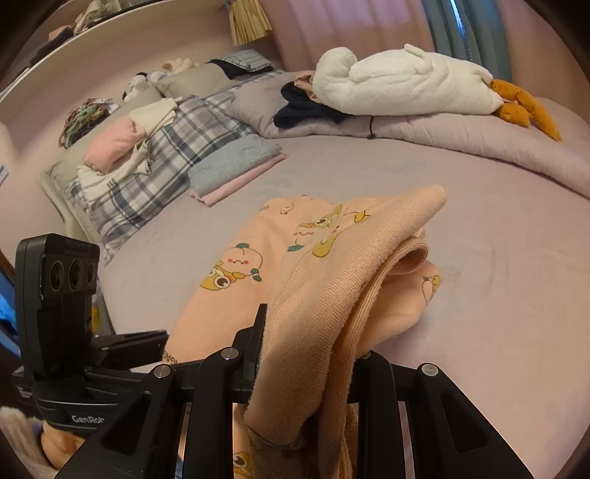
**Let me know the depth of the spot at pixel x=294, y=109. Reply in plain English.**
About 55.7 cm.

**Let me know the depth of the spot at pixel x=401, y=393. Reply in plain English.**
About 6.3 cm.

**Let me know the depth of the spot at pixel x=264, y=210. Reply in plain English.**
About 19.9 cm.

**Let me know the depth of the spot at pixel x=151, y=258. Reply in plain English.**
About 41.7 cm.

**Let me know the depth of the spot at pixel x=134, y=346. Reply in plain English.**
About 12.7 cm.

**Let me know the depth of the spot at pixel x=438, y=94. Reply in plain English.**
About 32.2 cm.

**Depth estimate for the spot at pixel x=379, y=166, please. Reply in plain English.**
Estimated at 39.1 cm.

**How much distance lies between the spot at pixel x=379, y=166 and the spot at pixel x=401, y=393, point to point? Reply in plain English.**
Estimated: 40.9 cm.

